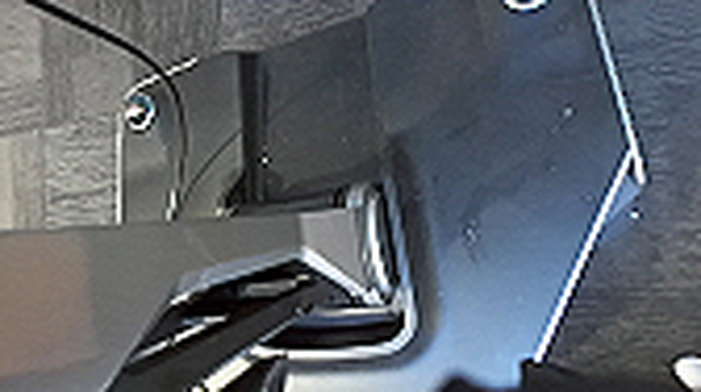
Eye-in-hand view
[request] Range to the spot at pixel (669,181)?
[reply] approximately 530mm
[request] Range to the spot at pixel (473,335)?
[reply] approximately 355mm
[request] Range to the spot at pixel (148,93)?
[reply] approximately 557mm
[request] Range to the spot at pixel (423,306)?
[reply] approximately 372mm
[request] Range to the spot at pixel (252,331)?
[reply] approximately 198mm
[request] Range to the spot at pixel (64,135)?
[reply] approximately 1008mm
